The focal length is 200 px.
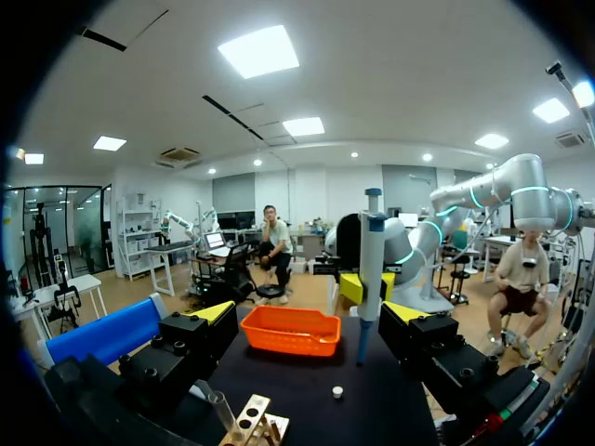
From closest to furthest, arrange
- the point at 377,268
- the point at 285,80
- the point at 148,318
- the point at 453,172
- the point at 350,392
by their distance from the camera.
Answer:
1. the point at 377,268
2. the point at 148,318
3. the point at 350,392
4. the point at 285,80
5. the point at 453,172

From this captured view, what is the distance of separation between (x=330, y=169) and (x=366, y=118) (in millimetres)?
2642

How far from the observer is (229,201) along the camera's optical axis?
5.98 m

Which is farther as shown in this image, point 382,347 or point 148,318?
point 382,347

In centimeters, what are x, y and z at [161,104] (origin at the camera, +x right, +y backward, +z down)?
(-174.0, -148.9, -153.0)

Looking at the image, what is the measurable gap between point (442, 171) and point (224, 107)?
575.8 centimetres

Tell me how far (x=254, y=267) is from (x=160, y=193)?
317.4cm

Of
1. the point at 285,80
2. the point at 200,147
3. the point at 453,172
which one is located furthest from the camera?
the point at 453,172

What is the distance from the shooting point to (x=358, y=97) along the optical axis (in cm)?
201.4

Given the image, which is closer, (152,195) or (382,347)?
(382,347)

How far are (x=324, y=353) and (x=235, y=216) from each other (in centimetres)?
591.6

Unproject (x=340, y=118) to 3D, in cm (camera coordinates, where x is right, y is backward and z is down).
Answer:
(52.8, -268.1, -177.6)

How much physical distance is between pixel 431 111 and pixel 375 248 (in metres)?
3.12

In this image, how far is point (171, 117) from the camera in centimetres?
186.7

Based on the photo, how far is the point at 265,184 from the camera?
5.66 meters

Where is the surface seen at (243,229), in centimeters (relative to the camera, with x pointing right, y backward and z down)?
(-186.8, -559.0, -9.4)

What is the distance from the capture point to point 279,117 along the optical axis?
8.476 feet

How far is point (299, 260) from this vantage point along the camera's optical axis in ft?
12.97

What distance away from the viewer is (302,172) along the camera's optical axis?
5257 mm

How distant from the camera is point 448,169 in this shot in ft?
15.12

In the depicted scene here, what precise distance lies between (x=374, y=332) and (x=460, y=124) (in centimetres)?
350.3

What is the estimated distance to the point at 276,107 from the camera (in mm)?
2263

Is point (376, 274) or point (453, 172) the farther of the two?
point (453, 172)
